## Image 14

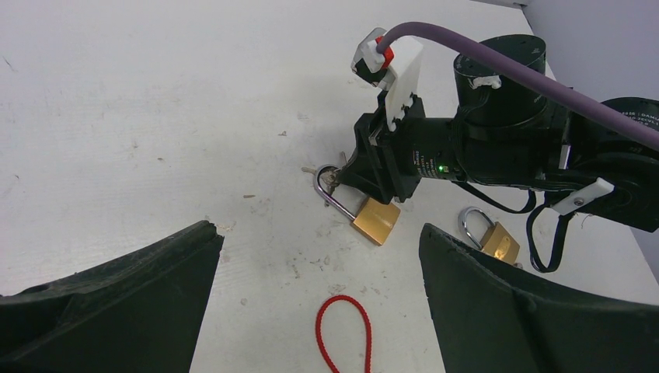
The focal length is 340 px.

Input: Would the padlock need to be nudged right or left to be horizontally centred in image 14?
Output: left
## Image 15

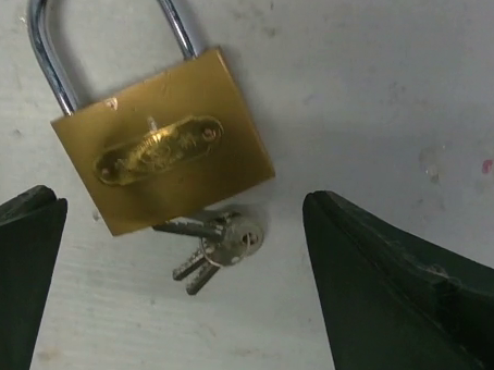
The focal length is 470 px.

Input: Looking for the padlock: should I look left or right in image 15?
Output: left
